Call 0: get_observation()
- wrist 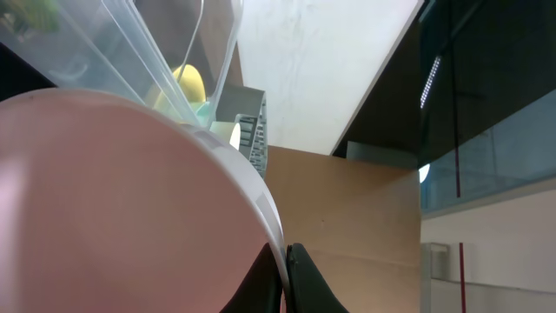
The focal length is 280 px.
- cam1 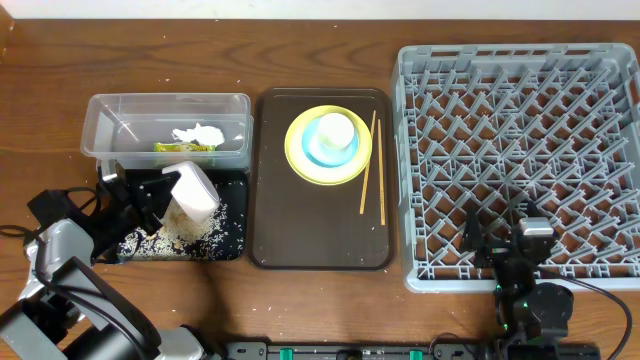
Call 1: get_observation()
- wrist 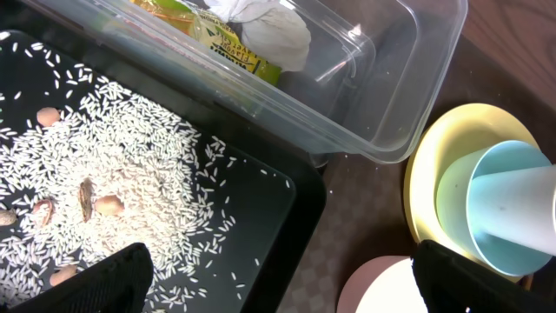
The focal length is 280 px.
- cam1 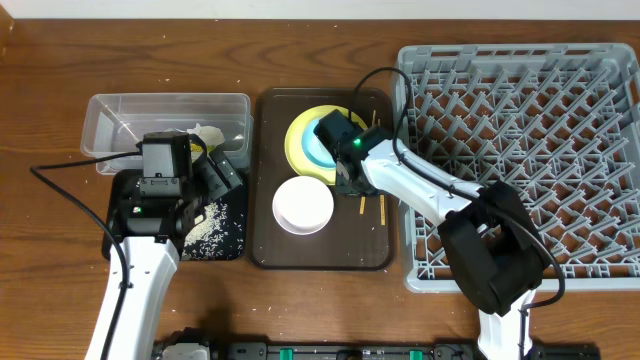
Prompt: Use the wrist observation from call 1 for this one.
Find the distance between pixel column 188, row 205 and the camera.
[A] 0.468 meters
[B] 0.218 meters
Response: [B] 0.218 meters

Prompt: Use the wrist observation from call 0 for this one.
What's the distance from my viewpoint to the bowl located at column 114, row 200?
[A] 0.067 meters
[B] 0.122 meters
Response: [B] 0.122 meters

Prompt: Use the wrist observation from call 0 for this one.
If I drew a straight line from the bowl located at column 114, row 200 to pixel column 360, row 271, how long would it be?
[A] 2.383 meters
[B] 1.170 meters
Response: [B] 1.170 meters

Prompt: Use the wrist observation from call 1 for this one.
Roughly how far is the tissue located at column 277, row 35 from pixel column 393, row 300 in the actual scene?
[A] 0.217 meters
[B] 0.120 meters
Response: [A] 0.217 meters

